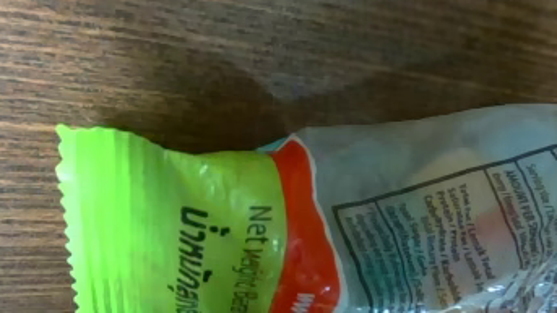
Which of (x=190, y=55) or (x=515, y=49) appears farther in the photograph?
(x=515, y=49)

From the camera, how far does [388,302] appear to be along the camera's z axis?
0.09 metres

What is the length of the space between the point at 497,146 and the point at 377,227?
2.5 centimetres

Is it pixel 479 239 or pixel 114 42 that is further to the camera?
pixel 479 239

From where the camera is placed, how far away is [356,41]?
8.3 centimetres

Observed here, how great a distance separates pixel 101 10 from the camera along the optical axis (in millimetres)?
67

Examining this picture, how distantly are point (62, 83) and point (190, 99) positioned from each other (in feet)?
0.06

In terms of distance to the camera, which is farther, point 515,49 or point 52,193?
point 515,49

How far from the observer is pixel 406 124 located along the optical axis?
89mm

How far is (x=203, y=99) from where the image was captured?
7.7cm

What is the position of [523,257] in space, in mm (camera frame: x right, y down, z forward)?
(43, 18, 94)

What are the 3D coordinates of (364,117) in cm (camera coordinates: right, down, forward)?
(1.4, -0.6, 8.9)

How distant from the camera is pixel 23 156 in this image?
0.07 meters

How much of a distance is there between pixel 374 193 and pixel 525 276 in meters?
0.04

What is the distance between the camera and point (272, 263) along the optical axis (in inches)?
3.16

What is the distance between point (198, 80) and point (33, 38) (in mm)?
22

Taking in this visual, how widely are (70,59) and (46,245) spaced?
29mm

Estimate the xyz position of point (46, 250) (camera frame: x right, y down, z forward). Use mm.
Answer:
(-35, 14, 77)

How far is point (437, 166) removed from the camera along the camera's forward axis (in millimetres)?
86

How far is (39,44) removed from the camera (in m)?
0.07

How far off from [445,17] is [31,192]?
0.227ft
